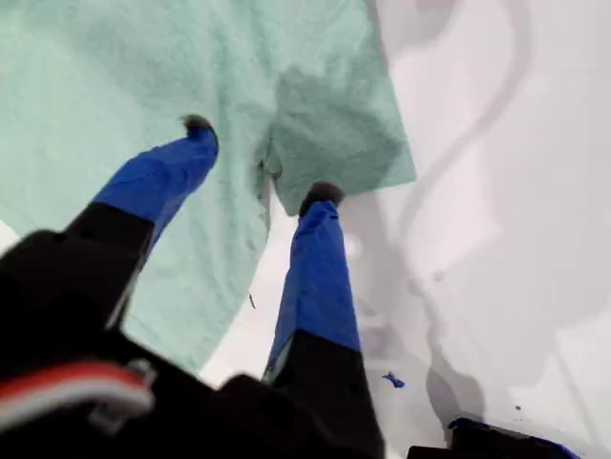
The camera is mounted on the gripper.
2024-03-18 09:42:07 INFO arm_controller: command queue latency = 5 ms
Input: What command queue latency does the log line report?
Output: 5 ms
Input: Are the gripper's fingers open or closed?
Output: Open
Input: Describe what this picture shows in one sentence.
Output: A robot gripper with blue-wrapped, dark-tipped fingers hovers over a pale green cloth garment lying on a white surface.
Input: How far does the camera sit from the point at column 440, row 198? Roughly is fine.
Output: 27 cm
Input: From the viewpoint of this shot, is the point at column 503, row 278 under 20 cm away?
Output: no
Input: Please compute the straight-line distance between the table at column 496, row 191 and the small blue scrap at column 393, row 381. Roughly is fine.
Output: 14 cm
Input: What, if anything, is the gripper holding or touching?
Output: The gripper doesn't appear to be holding anything; its fingers are apart above the surface below.
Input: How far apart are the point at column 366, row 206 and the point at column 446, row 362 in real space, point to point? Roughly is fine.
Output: 11 cm
